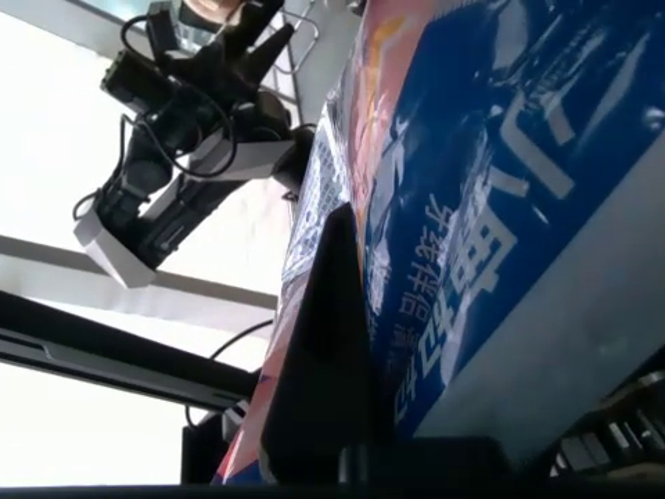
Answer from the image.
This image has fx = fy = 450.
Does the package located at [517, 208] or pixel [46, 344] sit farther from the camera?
pixel [46, 344]

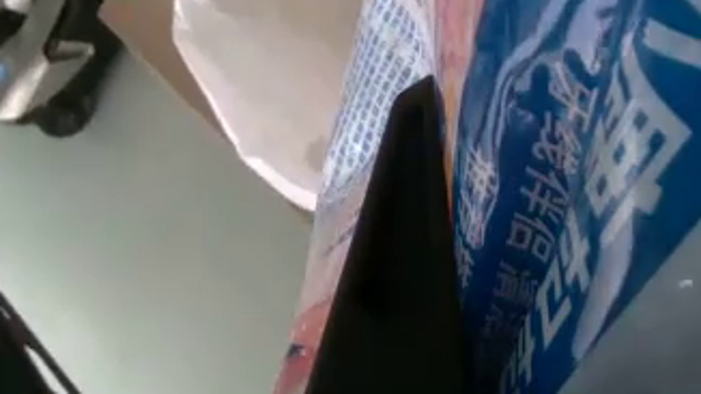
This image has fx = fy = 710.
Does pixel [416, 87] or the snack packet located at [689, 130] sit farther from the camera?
pixel [416, 87]

